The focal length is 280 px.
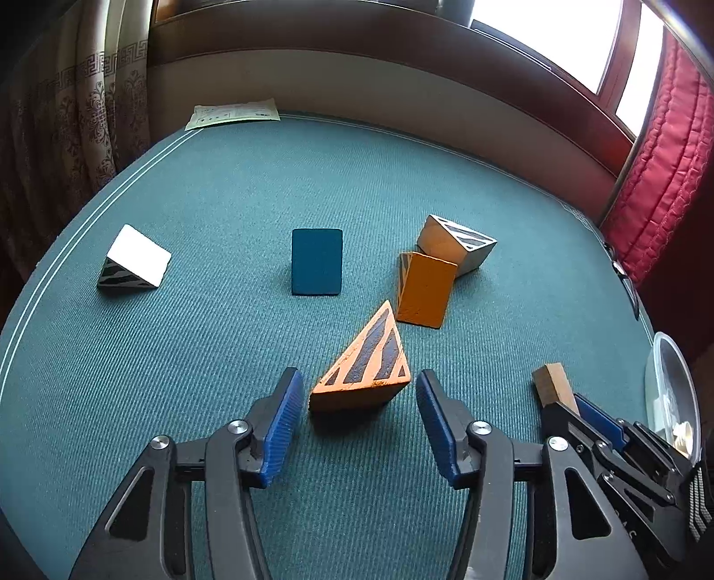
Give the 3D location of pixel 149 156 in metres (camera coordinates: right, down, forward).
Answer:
(-0.257, -0.179, 0.230)

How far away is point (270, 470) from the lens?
0.218 feet

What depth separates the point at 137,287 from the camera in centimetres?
13.5

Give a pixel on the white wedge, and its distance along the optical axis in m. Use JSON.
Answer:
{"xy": [134, 259], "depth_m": 0.127}

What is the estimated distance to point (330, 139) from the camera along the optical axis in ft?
1.024

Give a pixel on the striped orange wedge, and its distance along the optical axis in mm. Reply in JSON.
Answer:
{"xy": [364, 364], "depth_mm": 109}

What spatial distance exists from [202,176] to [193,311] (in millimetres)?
163

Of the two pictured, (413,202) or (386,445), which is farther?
(413,202)

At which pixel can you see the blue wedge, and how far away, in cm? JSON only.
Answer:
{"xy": [317, 261], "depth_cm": 15.7}

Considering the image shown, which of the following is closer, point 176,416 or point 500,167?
point 176,416

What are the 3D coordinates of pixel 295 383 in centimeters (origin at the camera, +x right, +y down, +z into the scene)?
(-2.6, 3.4, 10.9)

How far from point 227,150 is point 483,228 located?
0.295 m

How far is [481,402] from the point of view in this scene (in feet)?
0.455

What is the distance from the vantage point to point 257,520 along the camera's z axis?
84mm

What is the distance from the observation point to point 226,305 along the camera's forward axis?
0.144m

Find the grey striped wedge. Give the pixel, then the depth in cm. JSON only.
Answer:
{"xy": [455, 243], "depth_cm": 17.5}

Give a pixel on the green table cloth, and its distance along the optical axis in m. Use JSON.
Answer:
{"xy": [223, 188], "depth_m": 0.210}

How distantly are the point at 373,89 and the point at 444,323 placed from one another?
1.377 feet

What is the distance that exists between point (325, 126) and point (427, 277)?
12.64 inches

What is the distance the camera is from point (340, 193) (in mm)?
233

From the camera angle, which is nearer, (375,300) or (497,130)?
(375,300)

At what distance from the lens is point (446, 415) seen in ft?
0.270
